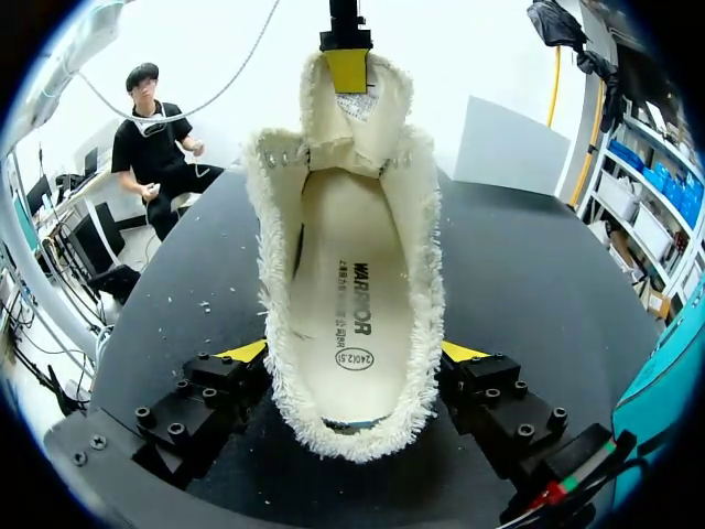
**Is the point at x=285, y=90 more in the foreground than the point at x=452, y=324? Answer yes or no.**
No

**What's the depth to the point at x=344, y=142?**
Around 5.1 inches

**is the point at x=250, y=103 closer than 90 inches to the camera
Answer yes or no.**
Yes

